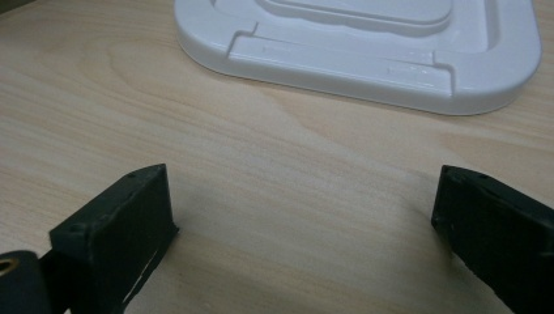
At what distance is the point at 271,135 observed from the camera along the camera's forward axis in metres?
0.12

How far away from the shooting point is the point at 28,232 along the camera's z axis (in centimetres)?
9.8

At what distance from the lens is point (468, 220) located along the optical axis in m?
0.07

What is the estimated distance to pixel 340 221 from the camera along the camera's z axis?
3.91 inches

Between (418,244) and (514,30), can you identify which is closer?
(418,244)

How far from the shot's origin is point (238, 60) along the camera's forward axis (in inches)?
4.82

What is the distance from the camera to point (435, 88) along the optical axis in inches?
4.43

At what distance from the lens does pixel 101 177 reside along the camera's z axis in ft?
0.35

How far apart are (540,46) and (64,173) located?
0.20 m

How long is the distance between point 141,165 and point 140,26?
3.21 inches

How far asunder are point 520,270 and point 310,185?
2.44 inches

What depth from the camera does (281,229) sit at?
0.322ft

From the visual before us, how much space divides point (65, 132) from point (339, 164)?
0.368 ft

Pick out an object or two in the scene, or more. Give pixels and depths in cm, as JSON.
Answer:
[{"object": "lid", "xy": [366, 59], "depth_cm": 12.0}]

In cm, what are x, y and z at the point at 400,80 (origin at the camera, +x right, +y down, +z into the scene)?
(5.0, -3.1, 11.4)

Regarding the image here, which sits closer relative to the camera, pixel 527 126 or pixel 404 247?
pixel 404 247

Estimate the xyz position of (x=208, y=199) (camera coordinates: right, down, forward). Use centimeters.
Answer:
(-2.5, 1.6, 10.3)

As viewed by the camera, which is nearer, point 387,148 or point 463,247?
point 463,247
